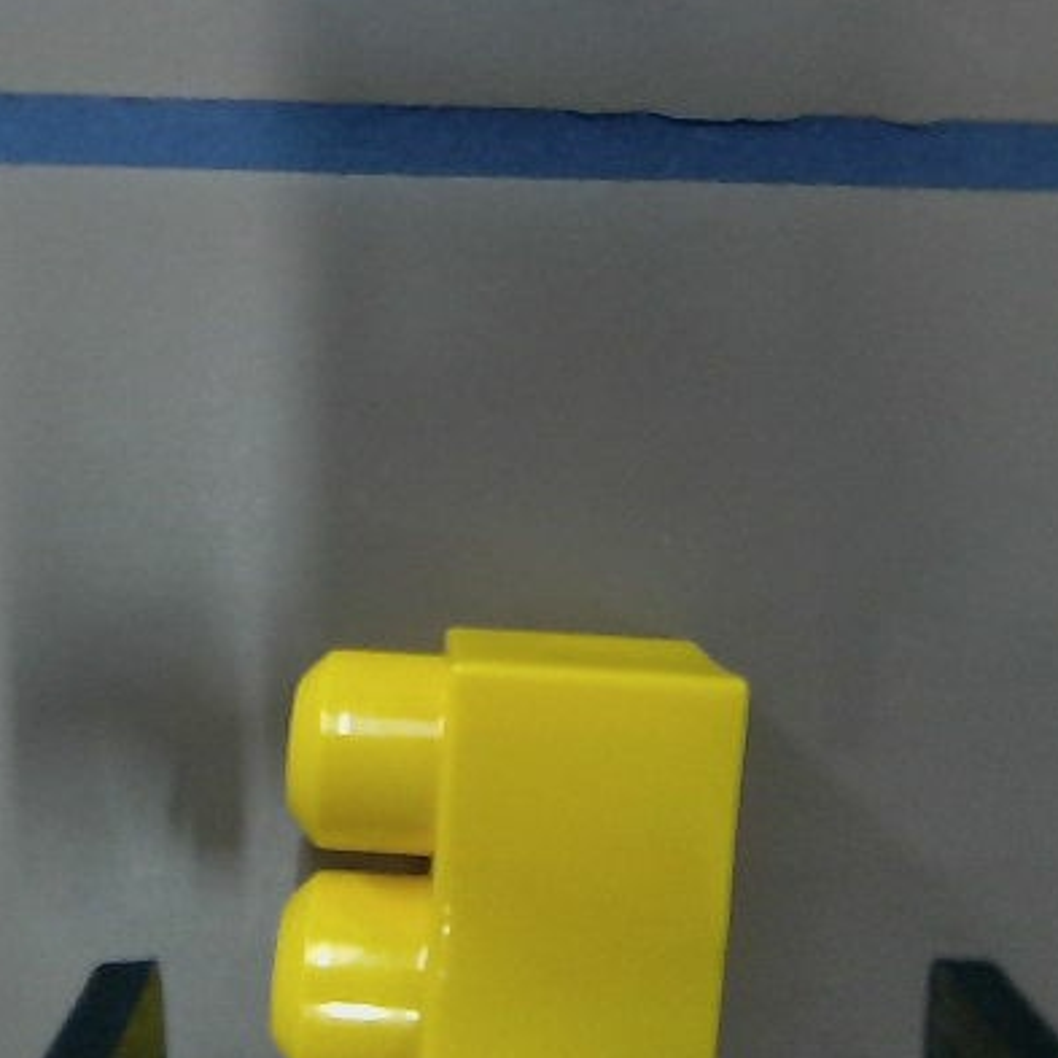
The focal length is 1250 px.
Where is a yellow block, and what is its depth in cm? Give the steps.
Location: (534, 919)
Edge pixels: (308, 880), (730, 906)
Span in the image = √((730 − 308)² + (906 − 880)²) = 423 px
Real span ≈ 5.7 cm
Depth = focal length × real span ÷ span in the image = 1250 × 5.7 ÷ 423 = 16.8 cm
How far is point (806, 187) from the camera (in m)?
0.18
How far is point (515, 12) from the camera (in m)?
0.18
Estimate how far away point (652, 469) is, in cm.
18.5
